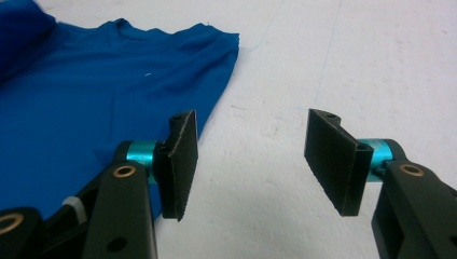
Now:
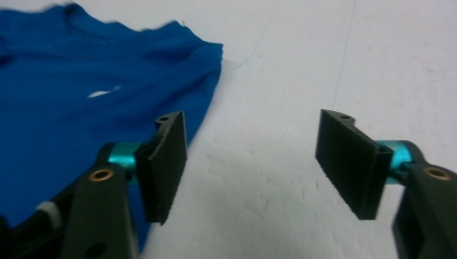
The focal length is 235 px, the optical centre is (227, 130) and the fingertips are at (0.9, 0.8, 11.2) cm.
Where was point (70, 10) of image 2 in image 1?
[120, 24]
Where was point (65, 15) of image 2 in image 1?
[116, 28]
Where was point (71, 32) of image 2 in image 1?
[122, 39]
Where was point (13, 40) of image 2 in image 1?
[80, 47]
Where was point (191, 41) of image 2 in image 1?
[214, 34]
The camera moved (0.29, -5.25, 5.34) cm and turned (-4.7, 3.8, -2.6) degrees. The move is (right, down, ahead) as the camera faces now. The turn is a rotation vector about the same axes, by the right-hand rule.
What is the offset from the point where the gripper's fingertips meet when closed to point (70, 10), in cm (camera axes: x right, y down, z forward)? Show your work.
Same point in image 1: (120, 24)
Lens distortion: small
Without the rotation = (120, 24) rotated by (4.7, -3.8, 2.6) degrees = (101, -10)
Shift in x = 101 - 70 = 31 px
Pixels from centre = 101 - 227 = -126 px
Depth = (focal length · move right - pixels from centre · move ahead) / shift = (235 · 0.29 - (-126) · 5.34) / 31 = (68.15 - (-672.84)) / 31 = 740.99 / 31 = 23.9 cm
Right of the camera ≈ -16.2 cm
Down from the camera ≈ -12.3 cm
Offset = (right, down, depth) - fingertips = (-16.2, -12.3, 23.9) - (0.9, 0.8, 11.2) = (-17.1, -13.1, 12.7) cm
Between the fingers? no
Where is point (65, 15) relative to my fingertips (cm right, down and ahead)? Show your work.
Same point in image 1: (116, 28)
Lens distortion: small
Without the rotation = (116, 28) rotated by (4.7, -3.8, 2.6) degrees = (97, -6)
Shift in x = 97 - 65 = 32 px
Pixels from centre = 97 - 227 = -130 px
Depth = (focal length · move right - pixels from centre · move ahead) / shift = (235 · 0.29 - (-130) · 5.34) / 32 = (68.15 - (-694.2)) / 32 = 762.35 / 32 = 23.8 cm
Right of the camera ≈ -16.7 cm
Down from the camera ≈ -11.7 cm
Offset = (right, down, depth) - fingertips = (-16.7, -11.7, 23.8) - (0.9, 0.8, 11.2) = (-17.6, -12.5, 12.6) cm
Between the fingers? no
